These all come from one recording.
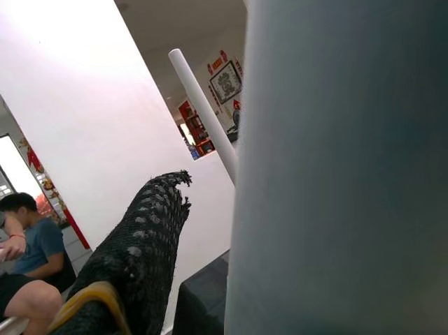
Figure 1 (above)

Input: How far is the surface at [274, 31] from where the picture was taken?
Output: It's about 6.7 cm away.
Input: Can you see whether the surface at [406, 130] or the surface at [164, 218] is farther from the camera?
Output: Probably the surface at [164, 218].
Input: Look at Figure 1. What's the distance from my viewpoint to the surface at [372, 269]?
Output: It's about 5.0 cm away.
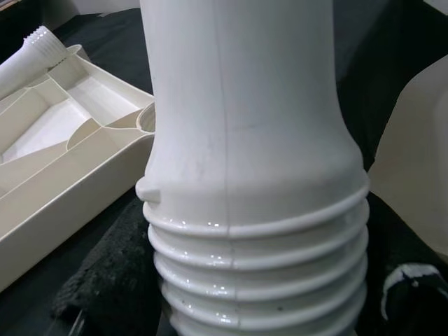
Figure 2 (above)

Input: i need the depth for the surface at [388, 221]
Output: 6.6 cm, roughly.
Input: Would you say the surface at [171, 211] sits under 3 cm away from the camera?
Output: No.
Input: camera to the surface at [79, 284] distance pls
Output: Roughly 5.6 cm.
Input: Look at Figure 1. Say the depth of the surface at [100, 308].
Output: The surface at [100, 308] sits about 6.0 cm away.
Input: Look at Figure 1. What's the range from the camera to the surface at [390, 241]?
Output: It's 4.7 cm away.
